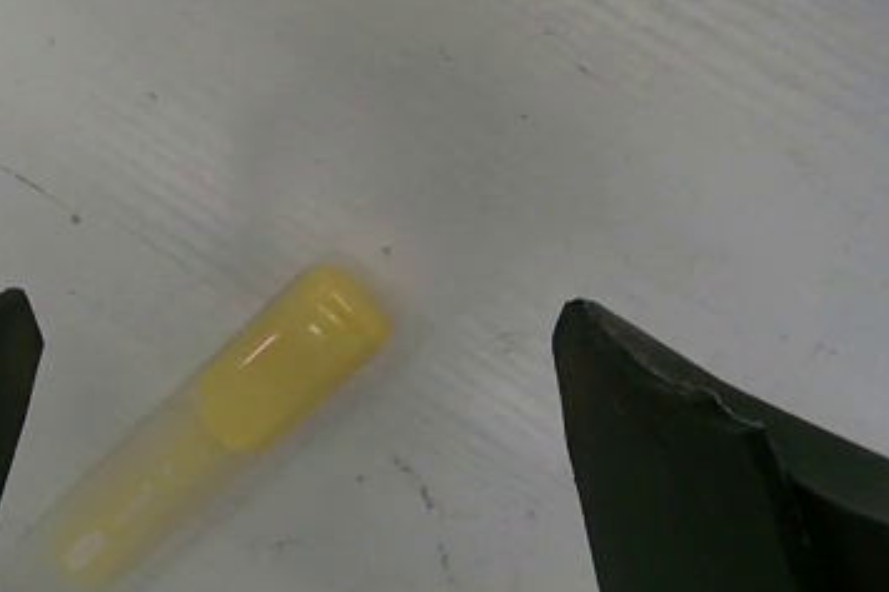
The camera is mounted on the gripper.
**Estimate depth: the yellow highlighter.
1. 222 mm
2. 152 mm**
1

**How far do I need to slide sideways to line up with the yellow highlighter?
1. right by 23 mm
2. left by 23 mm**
2

